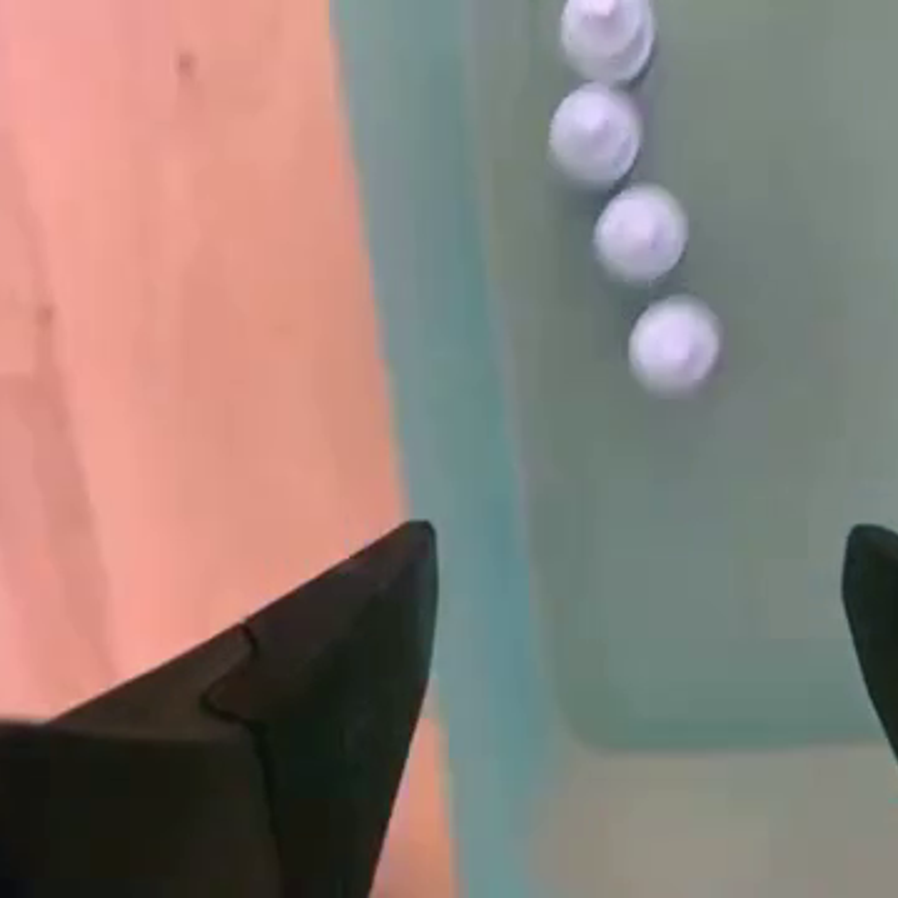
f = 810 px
Guess how far the white cap near (677, 340) is from the lens. -> approx. 15.7 centimetres
I need the width of the white cap near (677, 340). -> approx. 1.8 centimetres
